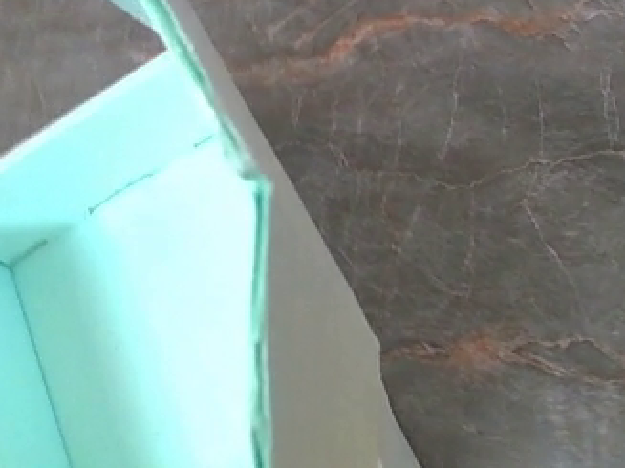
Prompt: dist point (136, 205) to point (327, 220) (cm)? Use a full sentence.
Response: Point (136, 205) and point (327, 220) are 7.1 cm apart.

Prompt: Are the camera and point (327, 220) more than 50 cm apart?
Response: no

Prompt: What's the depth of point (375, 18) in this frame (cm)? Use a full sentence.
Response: As far as I can tell, point (375, 18) is 25.1 cm from the camera.

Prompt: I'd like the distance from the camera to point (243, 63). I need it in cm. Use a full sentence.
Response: The distance between the lens and point (243, 63) is 27.5 cm.

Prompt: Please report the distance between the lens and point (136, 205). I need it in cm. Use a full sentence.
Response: In camera coordinates, point (136, 205) has a depth of 26.6 cm.

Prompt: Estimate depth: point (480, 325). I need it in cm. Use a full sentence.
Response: In camera coordinates, point (480, 325) has a depth of 21.0 cm.

